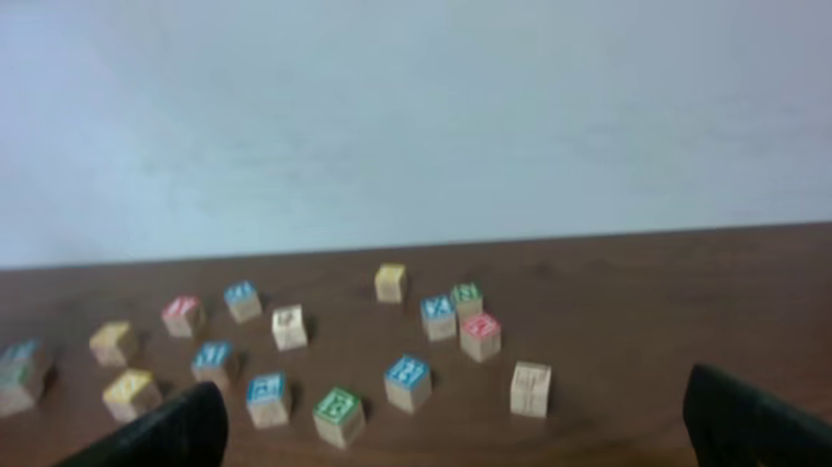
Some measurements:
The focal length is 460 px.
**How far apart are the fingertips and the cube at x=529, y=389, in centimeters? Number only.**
30.2

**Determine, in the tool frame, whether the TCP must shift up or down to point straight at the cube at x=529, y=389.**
down

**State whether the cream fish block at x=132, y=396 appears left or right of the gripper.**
left

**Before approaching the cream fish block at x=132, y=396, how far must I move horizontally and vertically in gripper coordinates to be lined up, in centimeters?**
28.0 to the left, 21.6 down

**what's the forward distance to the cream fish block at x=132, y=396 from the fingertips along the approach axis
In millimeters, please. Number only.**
238

